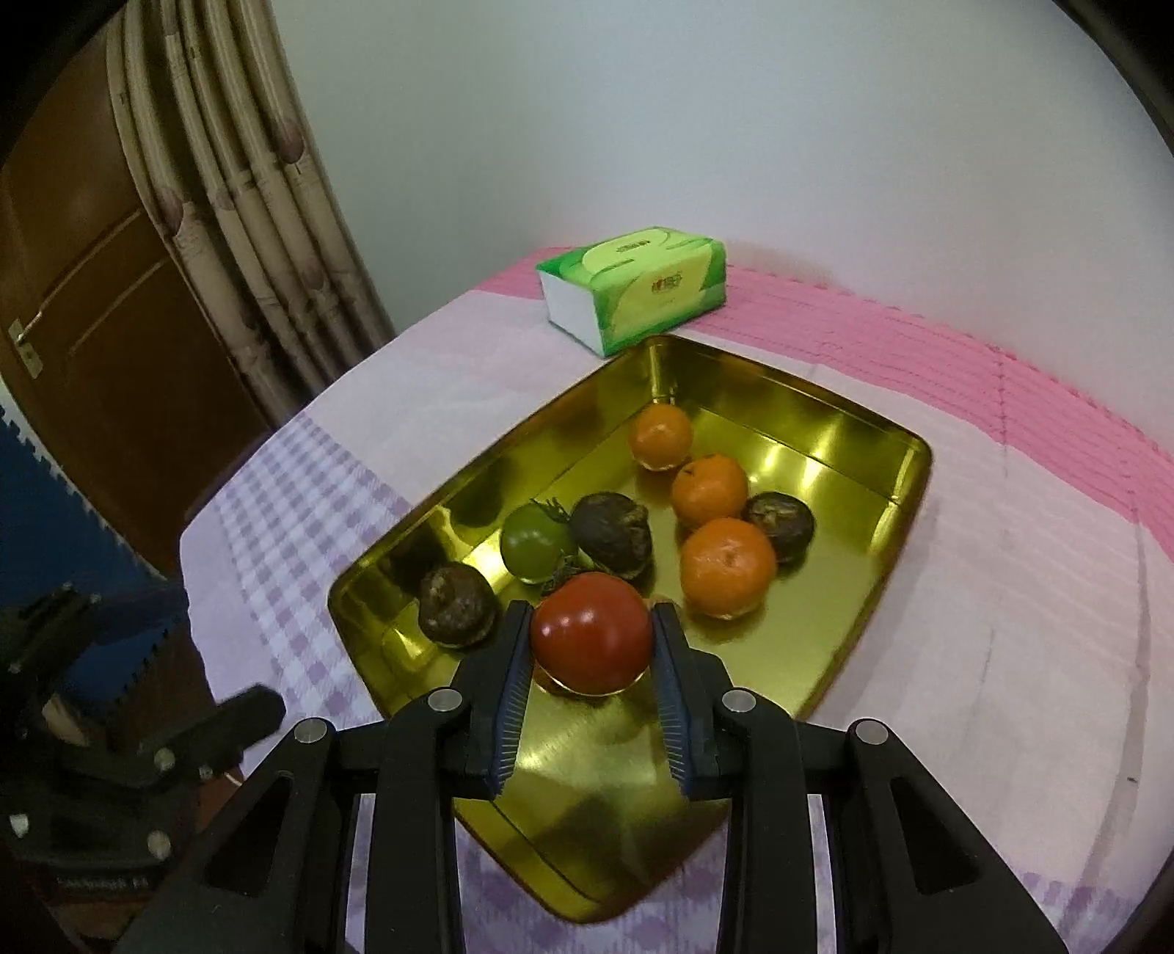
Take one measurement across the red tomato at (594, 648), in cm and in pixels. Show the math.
Actual size ≈ 3.2 cm
Edge pixels: (577, 574), (606, 696)
Apparent size = √((606 - 577)² + (696 - 574)²) = 125 px
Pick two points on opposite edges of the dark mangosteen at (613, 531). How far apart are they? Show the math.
Actual size ≈ 4.1 cm
Edge pixels: (573, 509), (652, 554)
Apparent size = √((652 - 573)² + (554 - 509)²) = 91 px
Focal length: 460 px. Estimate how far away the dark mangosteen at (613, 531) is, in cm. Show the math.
Distance from the camera = focal length · actual size / apparent size = 460 · 4.1 / 91 = 20.7 cm
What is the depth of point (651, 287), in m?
0.326
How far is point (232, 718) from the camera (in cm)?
8.7
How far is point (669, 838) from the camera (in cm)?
13.3
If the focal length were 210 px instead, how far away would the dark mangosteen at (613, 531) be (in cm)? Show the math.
Distance from the camera = focal length · actual size / apparent size = 210 · 4.1 / 91 = 9.5 cm
